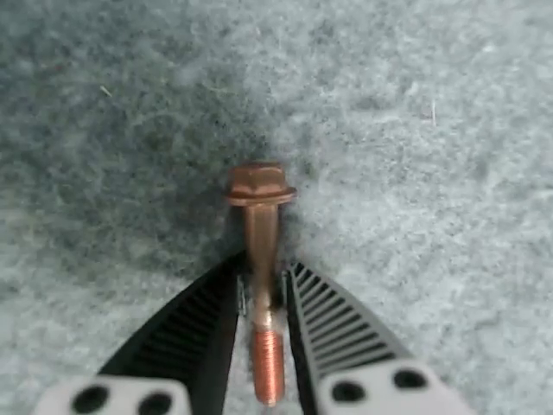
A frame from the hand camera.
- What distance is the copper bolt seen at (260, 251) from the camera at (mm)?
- 110 millimeters
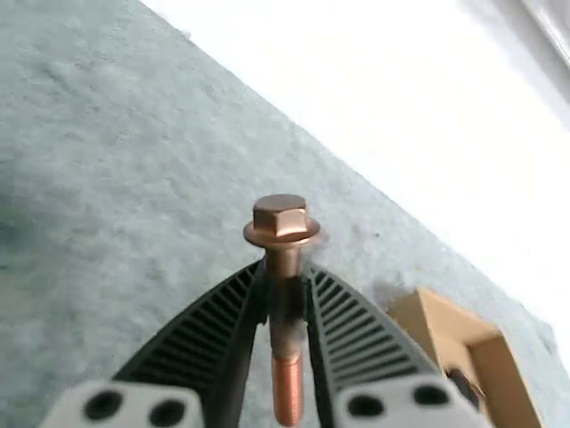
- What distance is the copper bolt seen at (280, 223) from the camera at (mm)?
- 115 millimeters
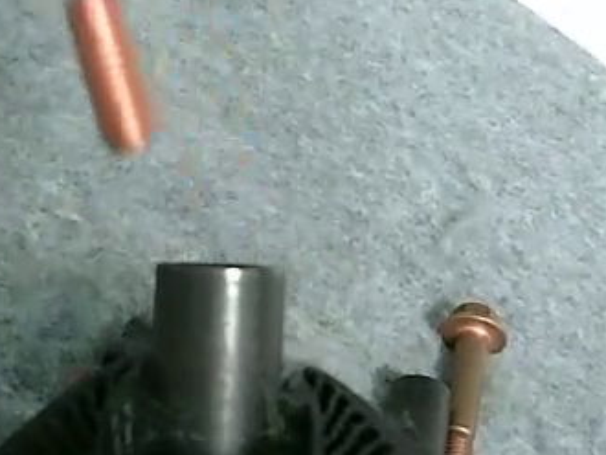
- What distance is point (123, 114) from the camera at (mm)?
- 121 millimeters
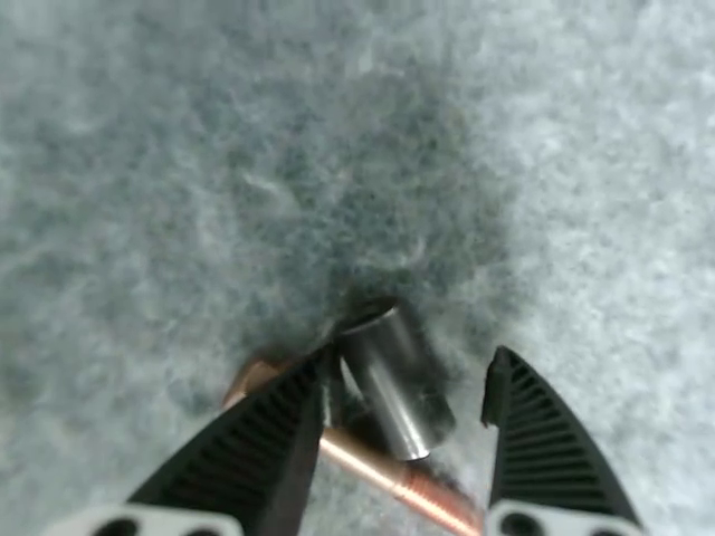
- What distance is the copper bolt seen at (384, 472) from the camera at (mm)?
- 132 millimeters
